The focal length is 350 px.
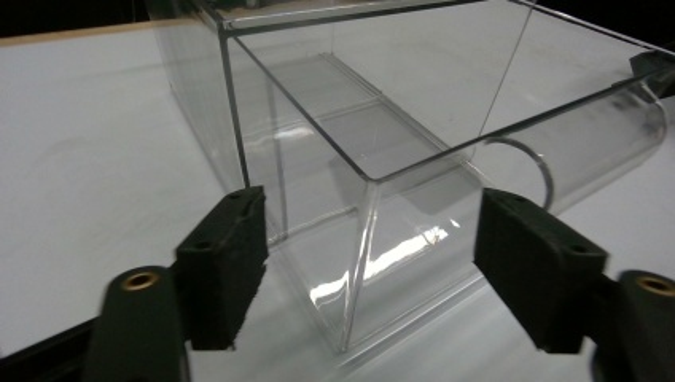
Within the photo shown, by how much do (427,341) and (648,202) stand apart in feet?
0.622

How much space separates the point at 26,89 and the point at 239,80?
0.270 m

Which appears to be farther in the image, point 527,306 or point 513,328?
point 513,328

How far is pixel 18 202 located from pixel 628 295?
0.266m

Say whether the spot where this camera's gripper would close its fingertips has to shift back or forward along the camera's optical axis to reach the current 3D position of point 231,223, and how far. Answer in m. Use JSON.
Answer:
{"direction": "back", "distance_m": 0.034}

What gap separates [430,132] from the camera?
10.10 inches

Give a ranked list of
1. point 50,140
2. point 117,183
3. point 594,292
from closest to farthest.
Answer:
point 594,292, point 117,183, point 50,140

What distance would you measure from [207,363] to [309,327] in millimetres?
44

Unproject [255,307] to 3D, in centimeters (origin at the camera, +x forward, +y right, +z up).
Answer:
(15.8, -3.8, -5.3)

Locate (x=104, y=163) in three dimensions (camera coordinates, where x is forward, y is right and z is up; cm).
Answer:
(21.9, -14.9, 1.8)

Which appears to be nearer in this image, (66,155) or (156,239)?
(156,239)

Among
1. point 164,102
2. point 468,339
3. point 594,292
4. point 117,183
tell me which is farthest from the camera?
point 164,102

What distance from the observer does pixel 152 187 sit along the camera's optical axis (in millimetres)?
207

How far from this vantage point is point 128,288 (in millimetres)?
64

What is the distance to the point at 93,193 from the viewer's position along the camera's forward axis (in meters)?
0.201

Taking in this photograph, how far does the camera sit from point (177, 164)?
22.3 centimetres

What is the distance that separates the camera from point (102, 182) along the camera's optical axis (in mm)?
207

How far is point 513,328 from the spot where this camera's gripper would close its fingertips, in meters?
0.101

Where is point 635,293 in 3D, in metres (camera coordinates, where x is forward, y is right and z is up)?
(0.061, 0.053, -0.018)

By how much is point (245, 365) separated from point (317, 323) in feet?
0.111

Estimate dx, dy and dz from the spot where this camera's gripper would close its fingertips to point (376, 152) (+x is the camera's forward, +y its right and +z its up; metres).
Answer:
(0.129, 0.018, 0.035)

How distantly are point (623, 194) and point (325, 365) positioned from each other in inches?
8.90

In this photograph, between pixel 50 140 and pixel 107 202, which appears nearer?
pixel 107 202

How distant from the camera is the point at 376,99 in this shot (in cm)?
29.2

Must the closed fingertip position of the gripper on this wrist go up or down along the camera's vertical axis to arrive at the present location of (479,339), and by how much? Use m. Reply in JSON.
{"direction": "down", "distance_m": 0.059}

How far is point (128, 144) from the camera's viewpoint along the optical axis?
0.234 metres

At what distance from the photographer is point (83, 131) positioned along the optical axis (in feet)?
0.791
